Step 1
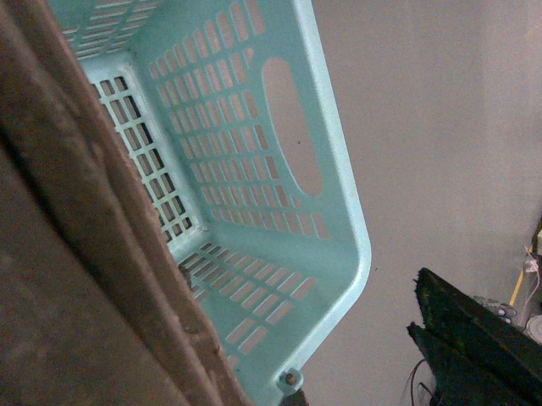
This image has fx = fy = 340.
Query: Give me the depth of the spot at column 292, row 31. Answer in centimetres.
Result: 21.2cm.
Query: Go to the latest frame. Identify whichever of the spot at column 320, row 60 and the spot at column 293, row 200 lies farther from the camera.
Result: I'd go with the spot at column 293, row 200.
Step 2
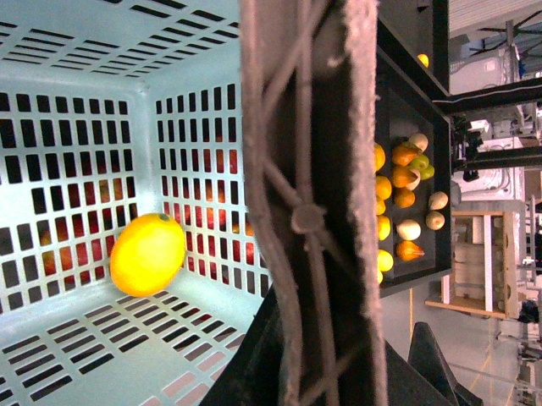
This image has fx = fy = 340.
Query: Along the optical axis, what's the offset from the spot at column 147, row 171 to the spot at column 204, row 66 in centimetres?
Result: Around -6.4cm, I think.
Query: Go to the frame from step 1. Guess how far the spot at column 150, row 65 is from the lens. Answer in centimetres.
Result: I'd say 31.6cm.
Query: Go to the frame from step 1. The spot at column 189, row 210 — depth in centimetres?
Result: I'd say 39.0cm.
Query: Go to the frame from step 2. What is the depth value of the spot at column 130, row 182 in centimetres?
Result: The depth is 33.1cm.
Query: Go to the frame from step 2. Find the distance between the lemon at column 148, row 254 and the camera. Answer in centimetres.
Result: 30.4cm, roughly.
